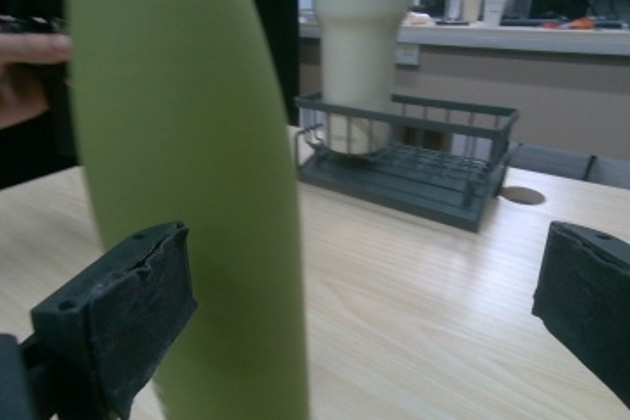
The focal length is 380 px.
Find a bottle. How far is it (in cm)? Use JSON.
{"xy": [179, 105], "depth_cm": 9.9}
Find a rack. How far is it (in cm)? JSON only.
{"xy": [419, 156], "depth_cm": 44.9}
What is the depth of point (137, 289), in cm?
6.8
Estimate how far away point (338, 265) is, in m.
0.330
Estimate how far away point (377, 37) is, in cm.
37.4
